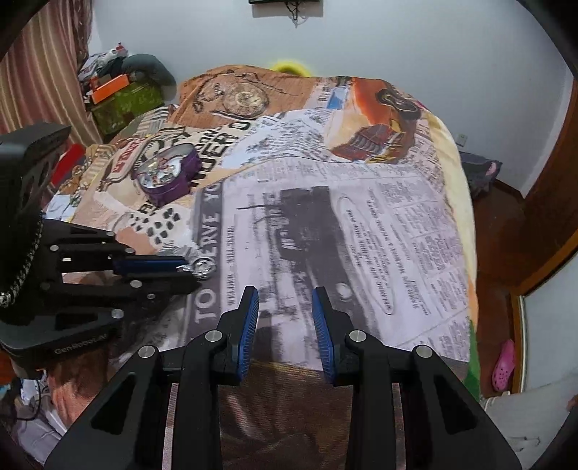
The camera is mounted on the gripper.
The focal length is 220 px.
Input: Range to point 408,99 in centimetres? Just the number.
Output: 48.2
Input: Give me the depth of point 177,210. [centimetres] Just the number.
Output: 20.8
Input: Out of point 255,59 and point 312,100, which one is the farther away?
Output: point 255,59
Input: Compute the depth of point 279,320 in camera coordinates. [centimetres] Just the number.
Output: 14.1
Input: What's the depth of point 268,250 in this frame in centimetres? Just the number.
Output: 18.4
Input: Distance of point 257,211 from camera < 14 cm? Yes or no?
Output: No.
